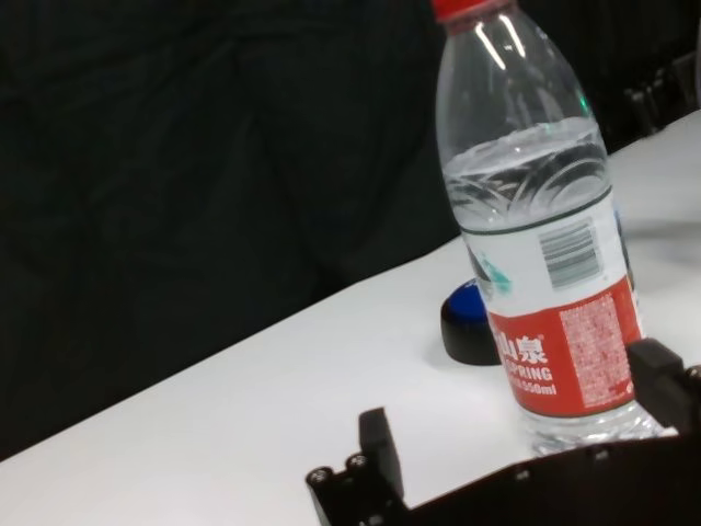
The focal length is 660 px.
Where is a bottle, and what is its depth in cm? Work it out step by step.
Location: (521, 148)
Opposite edges: (464, 234), (612, 204)
Size in pixels = √((612 − 464)² + (234 − 204)²) = 151 px
Physical size ≈ 5.8 cm
Distance = focal length × physical size ÷ size in pixels = 660 × 5.8 ÷ 151 = 25.4 cm
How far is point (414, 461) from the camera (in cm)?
35.7
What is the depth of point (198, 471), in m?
0.429
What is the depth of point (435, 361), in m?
0.453
